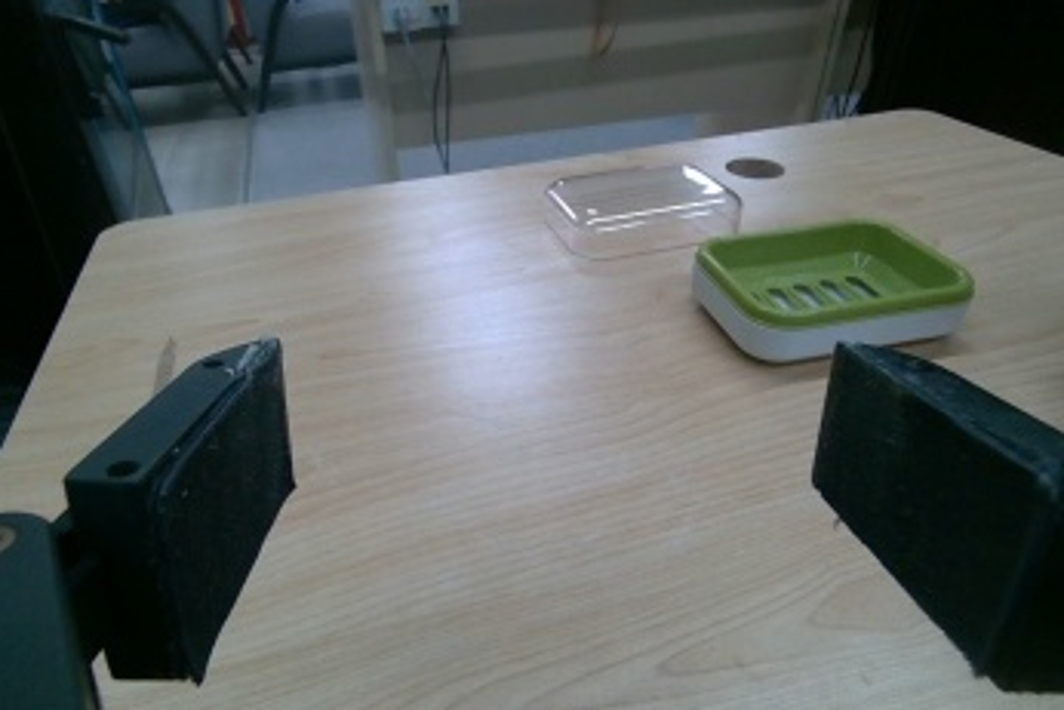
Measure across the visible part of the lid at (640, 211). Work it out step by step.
True size: about 13.8 cm
Edges: (549, 223), (741, 198)
Apparent size = sqrt((741 - 549)^2 + (223 - 198)^2) = 194 px
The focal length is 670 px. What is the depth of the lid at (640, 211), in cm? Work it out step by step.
Depth = focal length * true size / apparent size = 670 * 13.8 / 194 = 47.7 cm
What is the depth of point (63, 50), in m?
1.158
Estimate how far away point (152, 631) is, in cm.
6.8
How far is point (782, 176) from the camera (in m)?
0.566
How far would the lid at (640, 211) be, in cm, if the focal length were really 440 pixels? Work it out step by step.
Depth = focal length * true size / apparent size = 440 * 13.8 / 194 = 31.3 cm
